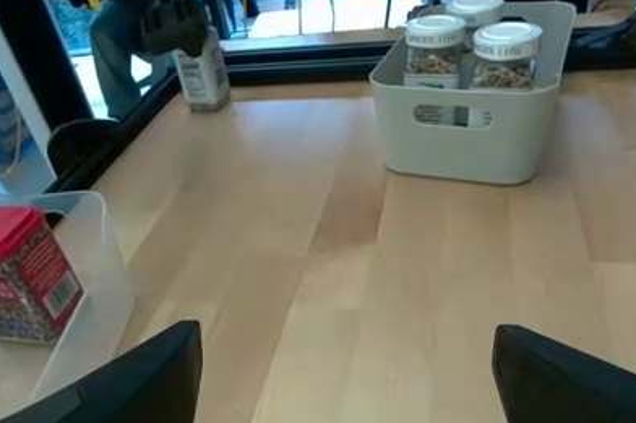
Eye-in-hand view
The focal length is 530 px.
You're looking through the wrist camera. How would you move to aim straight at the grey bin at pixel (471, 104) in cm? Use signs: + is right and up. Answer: [12.0, 3.0]
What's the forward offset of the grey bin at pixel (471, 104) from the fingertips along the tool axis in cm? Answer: 29.1
